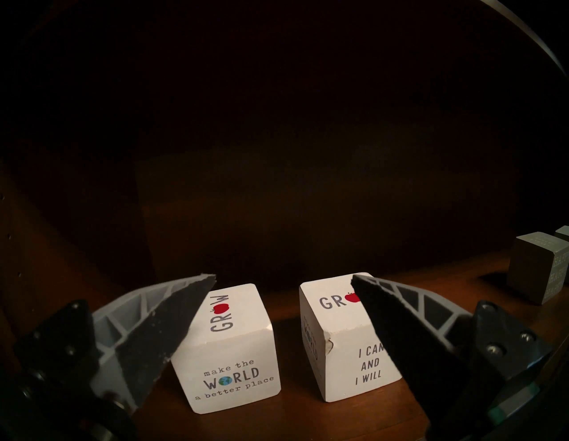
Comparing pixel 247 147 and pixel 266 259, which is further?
pixel 266 259

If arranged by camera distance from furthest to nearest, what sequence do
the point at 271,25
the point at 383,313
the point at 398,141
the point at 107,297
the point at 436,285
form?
the point at 398,141, the point at 436,285, the point at 107,297, the point at 271,25, the point at 383,313

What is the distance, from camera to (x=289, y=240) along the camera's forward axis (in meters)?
0.383

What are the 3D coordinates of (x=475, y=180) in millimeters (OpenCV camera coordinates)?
(399, -81, 391)

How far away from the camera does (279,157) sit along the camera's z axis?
352mm

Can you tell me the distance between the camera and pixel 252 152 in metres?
0.346

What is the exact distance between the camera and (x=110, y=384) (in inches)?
1.80

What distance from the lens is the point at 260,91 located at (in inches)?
10.11

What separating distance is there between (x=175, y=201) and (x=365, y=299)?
1.116 feet

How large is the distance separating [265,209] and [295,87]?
7.44 inches

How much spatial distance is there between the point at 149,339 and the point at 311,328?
13.8 cm

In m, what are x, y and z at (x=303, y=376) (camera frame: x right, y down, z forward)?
(0.019, 0.146, 0.187)

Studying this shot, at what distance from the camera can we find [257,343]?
153mm

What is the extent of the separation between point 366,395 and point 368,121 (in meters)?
0.377

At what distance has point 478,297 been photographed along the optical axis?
9.93 inches

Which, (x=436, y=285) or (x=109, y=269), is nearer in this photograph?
(x=109, y=269)

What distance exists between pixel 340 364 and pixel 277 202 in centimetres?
26.3

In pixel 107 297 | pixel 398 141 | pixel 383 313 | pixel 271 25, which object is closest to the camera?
pixel 383 313

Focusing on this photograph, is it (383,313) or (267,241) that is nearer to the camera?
(383,313)

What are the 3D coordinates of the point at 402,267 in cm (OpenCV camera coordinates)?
(21.8, 8.8, 37.7)

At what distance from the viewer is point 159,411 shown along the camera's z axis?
148 mm

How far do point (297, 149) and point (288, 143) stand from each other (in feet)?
0.055

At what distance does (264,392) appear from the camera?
0.164 metres
